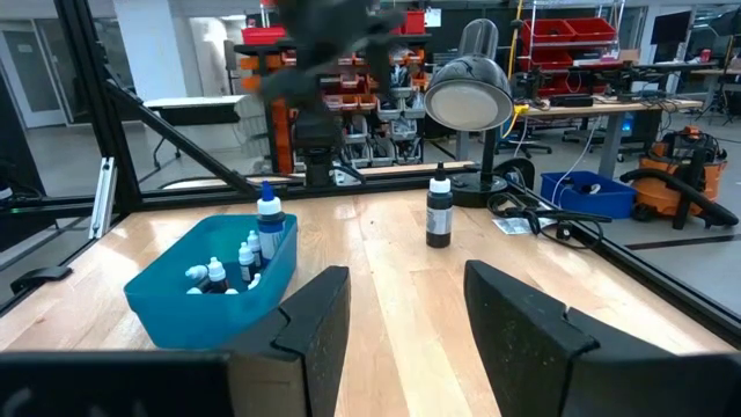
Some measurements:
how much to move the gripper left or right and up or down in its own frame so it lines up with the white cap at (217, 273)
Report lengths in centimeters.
Go 17.8 cm left and 14.9 cm down.
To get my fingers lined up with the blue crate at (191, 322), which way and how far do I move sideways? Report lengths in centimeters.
It comes to 17.7 cm left.
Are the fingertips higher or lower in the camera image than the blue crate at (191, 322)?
In the camera image, the fingertips appear higher than the blue crate at (191, 322).
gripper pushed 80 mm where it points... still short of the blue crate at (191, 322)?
Yep
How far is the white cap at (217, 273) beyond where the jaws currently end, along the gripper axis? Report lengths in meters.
Approx. 0.255 m.
